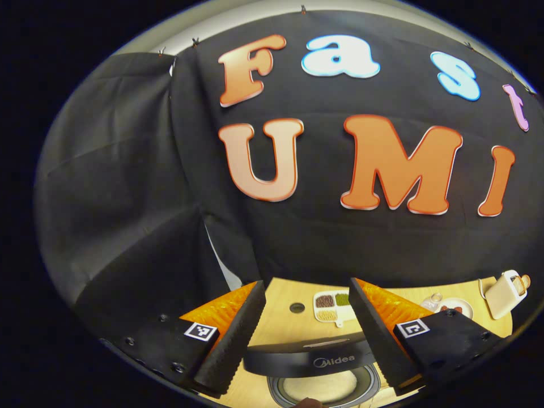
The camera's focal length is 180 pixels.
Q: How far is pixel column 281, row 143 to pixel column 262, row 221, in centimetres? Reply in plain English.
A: The Euclidean distance from pixel column 281, row 143 to pixel column 262, row 221 measures 34.8 centimetres.
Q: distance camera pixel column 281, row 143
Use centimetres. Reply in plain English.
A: The depth of pixel column 281, row 143 is 51.2 centimetres.
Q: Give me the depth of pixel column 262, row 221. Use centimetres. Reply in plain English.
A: The estimated depth of pixel column 262, row 221 from the camera is 70.6 centimetres.
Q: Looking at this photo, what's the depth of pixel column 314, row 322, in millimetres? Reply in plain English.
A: Measured from the camera, pixel column 314, row 322 is 467 millimetres away.
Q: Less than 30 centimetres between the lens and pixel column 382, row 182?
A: No.
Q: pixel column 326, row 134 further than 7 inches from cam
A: Yes.
